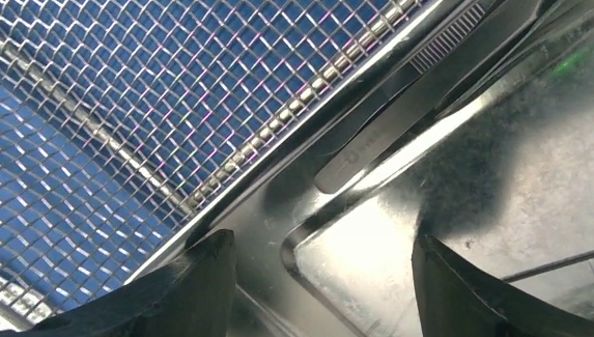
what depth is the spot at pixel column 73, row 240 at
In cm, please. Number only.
20.1
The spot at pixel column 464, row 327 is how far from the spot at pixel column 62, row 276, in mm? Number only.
194
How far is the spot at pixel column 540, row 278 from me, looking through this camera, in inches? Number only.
5.7
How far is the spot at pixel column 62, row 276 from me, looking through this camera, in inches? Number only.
8.5
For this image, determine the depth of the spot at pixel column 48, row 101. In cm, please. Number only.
16.9
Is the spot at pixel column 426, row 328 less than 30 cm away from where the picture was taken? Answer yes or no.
Yes.
